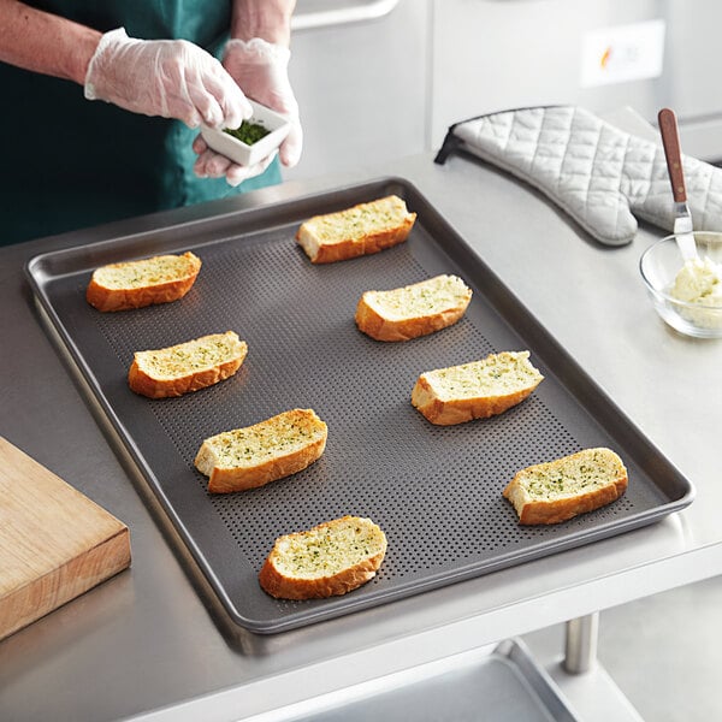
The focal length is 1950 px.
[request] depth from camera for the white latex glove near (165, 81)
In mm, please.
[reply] 2244 mm
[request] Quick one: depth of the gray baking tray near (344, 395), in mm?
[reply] 2079 mm
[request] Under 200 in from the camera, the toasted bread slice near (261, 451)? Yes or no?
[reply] yes
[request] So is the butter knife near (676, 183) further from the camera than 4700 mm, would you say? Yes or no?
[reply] no
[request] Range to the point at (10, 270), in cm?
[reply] 227.5 cm
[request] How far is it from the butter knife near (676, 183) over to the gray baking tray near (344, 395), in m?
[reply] 0.494 m
